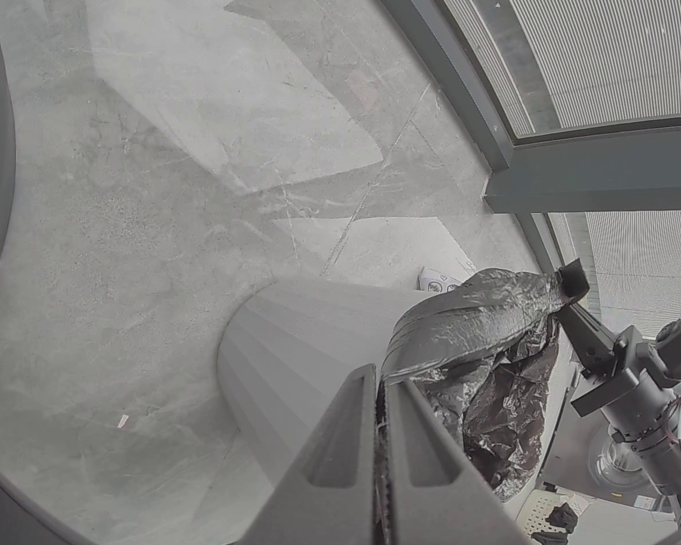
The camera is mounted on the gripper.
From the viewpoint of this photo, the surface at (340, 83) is 0.330 metres away.
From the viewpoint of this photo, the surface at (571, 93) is 0.381 metres away.
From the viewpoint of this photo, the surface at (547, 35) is 0.312 metres away.
